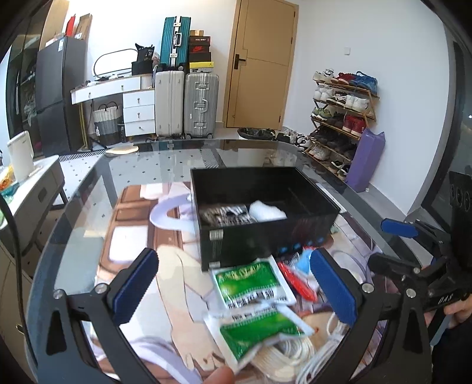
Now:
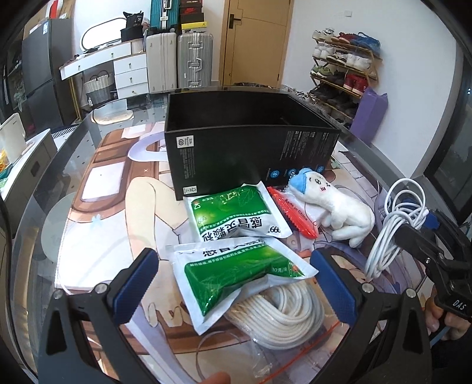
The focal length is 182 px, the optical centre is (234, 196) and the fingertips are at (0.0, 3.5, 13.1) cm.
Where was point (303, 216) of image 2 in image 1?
[305, 285]
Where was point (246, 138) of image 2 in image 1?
[264, 231]
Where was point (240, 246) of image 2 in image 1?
[258, 312]
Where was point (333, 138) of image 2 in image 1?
[333, 217]
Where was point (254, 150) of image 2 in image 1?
[269, 237]
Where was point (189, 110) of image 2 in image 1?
[209, 185]
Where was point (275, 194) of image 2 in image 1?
[284, 269]
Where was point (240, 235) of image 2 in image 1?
[257, 302]
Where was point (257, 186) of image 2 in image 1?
[269, 260]
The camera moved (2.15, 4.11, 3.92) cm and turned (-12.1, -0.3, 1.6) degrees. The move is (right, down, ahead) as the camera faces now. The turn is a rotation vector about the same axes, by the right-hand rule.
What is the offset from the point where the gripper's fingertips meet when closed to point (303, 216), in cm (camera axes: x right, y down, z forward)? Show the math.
Match in image 1: (305, 285)
Lens distortion: too large to triangulate
Estimated depth ≈ 15.2 cm
Right of the camera ≈ 6.1 cm
Down from the camera ≈ 1.8 cm
From the fingertips = (right, down, depth) - fingertips = (6.1, 1.8, 15.2) - (0.0, 3.5, 13.1) = (6.1, -1.7, 2.1) cm
Would closing now pinch that exact spot? no
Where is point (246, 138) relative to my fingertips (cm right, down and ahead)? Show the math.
Match in image 1: (264, 231)
Lens distortion: small
Without the rotation = (264, 231) rotated by (12.1, 0.3, -1.6) degrees = (265, 191)
Parallax in y = 191 - 138 = 53 px
Pixels from centre = 191 - 196 = -5 px
Depth = (focal length · move down - pixels from centre · move ahead) / parallax = (182 · 4.11 - (-5) · 3.92) / 53 = (748.02 - (-19.6)) / 53 = 767.62 / 53 = 14.5 cm
Right of the camera = (x - centre x) · depth / focal length = (246 - 234) · 14.5 / 182 = 1.0 cm
Down from the camera = (y - centre y) · depth / focal length = (138 - 196) · 14.5 / 182 = -4.6 cm
From the fingertips = (right, down, depth) - fingertips = (1.0, -4.6, 14.5) - (0.0, 3.5, 13.1) = (1.0, -8.1, 1.4) cm
Would closing now pinch that exact spot? no
